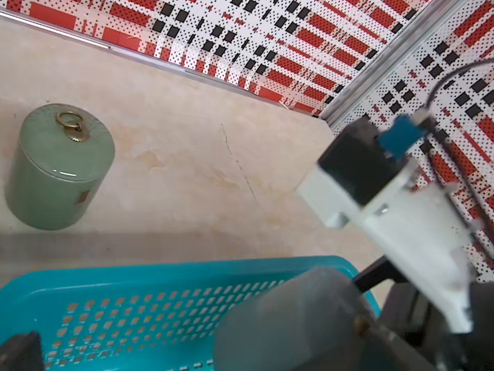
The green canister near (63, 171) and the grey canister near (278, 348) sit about 20.1 centimetres from each other.
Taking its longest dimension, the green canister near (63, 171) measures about 11.4 centimetres.
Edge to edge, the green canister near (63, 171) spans 7.4 centimetres.
